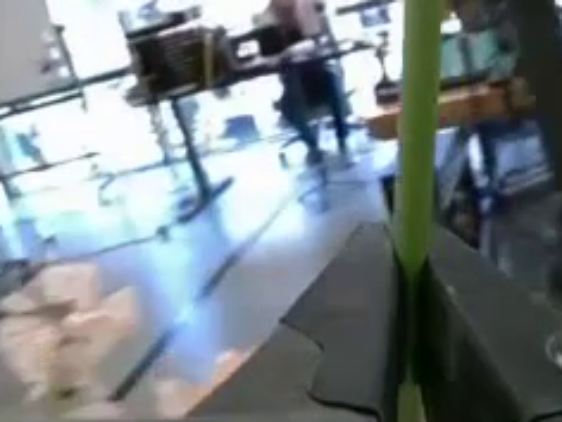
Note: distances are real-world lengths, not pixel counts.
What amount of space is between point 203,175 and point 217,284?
5.190ft

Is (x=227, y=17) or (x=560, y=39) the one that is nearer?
(x=560, y=39)

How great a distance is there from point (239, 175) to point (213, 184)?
0.622ft

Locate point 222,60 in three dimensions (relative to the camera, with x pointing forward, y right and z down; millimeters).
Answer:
(4262, -320, -839)

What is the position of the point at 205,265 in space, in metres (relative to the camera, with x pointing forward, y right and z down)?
(3.771, -0.352, 0.253)

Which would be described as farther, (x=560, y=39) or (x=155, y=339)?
(x=155, y=339)

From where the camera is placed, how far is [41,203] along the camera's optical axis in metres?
5.153

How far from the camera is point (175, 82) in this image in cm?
430.8

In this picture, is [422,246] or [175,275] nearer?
[422,246]

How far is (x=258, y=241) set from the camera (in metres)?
3.840

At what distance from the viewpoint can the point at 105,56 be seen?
489.3 centimetres

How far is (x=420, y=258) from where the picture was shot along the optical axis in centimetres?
9.4

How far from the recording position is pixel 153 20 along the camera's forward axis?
4.386 metres

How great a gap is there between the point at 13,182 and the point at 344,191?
223.7 centimetres

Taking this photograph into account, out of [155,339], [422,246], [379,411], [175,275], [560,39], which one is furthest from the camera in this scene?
[175,275]

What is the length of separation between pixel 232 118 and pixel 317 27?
76.9cm

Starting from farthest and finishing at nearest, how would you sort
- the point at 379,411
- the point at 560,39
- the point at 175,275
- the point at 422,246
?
the point at 175,275 → the point at 560,39 → the point at 422,246 → the point at 379,411

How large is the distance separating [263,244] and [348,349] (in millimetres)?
3760

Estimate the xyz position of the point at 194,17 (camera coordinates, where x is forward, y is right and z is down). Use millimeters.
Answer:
(4255, -481, -1078)

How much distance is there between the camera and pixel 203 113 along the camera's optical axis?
4597 millimetres

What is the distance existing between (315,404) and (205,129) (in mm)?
4800

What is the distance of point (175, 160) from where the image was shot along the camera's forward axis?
5002 mm

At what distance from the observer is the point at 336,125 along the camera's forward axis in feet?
14.320
